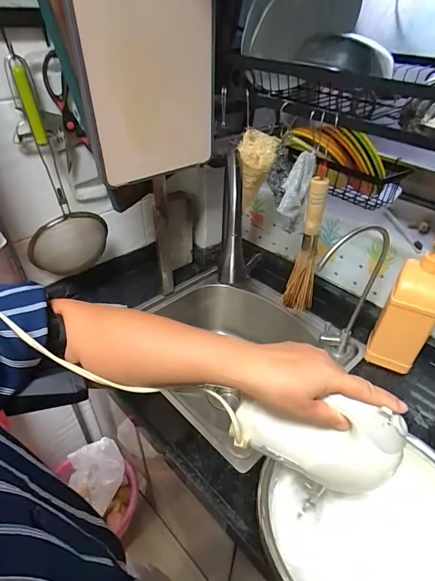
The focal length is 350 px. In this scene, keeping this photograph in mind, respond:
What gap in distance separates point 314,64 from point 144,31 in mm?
328

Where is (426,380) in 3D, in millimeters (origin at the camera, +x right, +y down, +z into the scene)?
(436, 189, 729)

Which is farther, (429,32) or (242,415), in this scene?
(429,32)

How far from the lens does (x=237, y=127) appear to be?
82.4 centimetres

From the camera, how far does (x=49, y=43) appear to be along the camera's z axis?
24.03 inches

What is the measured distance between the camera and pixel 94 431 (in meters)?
1.15

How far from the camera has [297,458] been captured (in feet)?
1.20

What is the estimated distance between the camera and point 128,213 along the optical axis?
86.9 cm

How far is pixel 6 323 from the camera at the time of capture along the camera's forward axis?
0.29 meters

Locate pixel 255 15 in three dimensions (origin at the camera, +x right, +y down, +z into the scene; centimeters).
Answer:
(6.5, -46.2, 62.9)

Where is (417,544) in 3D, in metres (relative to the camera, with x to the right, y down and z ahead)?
(0.264, 0.336, 0.447)

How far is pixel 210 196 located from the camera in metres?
0.89

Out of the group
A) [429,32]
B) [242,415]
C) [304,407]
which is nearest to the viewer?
[304,407]

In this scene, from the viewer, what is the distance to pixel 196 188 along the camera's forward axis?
34.11 inches

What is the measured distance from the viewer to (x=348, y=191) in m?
0.71

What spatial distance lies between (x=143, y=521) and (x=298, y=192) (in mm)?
1205

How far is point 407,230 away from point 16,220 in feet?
2.57

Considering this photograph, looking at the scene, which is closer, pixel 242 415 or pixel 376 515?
pixel 242 415

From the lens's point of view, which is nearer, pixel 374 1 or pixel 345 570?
pixel 345 570

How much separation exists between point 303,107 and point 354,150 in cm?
11.4

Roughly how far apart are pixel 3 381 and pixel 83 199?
58.6cm

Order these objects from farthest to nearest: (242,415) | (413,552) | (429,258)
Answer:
(429,258) → (413,552) → (242,415)

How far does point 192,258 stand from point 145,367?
0.68 metres
